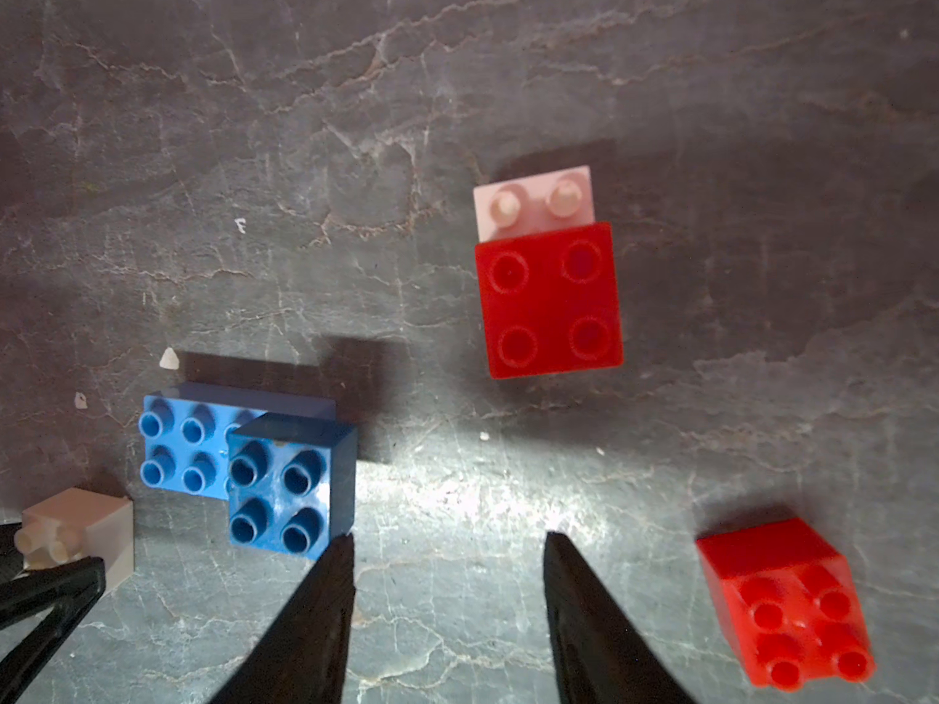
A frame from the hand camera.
<question>which direction should the robot hand go, and how much, to face the red brick at (549, 302) straight on
(in centimeters) No need to be exact. Format: JSON Use signs: + is left and up.</question>
<answer>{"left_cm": -2, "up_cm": 5}</answer>
<question>Could you work out how far sideways the hand needs to shift to line up with the longer blue brick at (180, 442)? (in centimeters) No need to be exact. Format: JSON Positive means left.</question>
<answer>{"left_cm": 9}</answer>
<question>Next target the small blue brick at (291, 479): what gripper-frame move gets the fingertips there? (in centimeters) No need to be exact. Format: JSON Count left and up and forward as positive.</question>
<answer>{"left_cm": 4, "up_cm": 0, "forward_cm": 2}</answer>
<question>How far forward is the red brick at (549, 302), measured from the fingertips along where the gripper points? (in centimeters) No need to be exact. Format: JSON</question>
<answer>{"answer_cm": 3}</answer>
<question>How far must I push the gripper forward so the fingertips line up with the longer blue brick at (180, 442)? (in centimeters) No need to be exact. Format: JSON</question>
<answer>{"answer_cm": 5}</answer>
